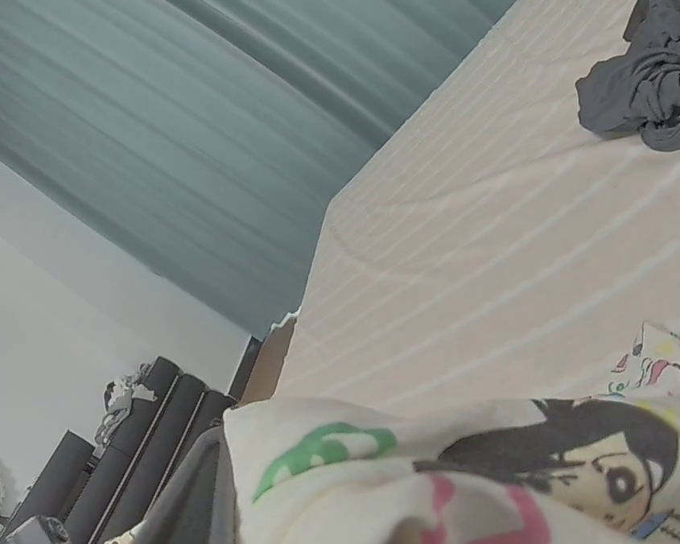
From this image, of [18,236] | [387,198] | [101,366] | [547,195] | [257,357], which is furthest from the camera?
[257,357]

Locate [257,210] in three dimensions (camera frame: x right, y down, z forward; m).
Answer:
(-0.416, -0.313, 2.096)

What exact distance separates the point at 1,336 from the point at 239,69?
6.643 ft

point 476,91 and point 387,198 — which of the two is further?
point 387,198

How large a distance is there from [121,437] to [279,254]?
128.0 centimetres

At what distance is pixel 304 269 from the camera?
7.630ft

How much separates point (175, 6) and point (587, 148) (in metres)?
1.625

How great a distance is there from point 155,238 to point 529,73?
7.049ft

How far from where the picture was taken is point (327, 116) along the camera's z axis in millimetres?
1705

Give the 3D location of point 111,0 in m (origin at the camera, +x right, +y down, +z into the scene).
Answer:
(-0.962, -1.196, 1.399)

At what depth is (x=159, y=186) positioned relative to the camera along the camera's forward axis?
2065 millimetres

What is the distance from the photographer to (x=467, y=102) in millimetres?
1015

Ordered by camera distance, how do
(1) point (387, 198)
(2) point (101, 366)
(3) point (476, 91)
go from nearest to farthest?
(3) point (476, 91)
(1) point (387, 198)
(2) point (101, 366)

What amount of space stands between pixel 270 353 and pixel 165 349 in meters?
0.648

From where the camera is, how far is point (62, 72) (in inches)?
64.74

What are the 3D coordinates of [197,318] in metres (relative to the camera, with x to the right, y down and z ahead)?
(-0.895, 0.311, 2.559)

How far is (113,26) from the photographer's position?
1483mm

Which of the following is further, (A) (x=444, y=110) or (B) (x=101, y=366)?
(B) (x=101, y=366)

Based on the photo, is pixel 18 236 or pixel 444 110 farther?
pixel 18 236

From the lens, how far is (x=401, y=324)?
0.725 meters

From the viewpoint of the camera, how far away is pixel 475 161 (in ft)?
2.689

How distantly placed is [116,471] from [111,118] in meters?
1.800

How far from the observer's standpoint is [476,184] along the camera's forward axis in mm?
766
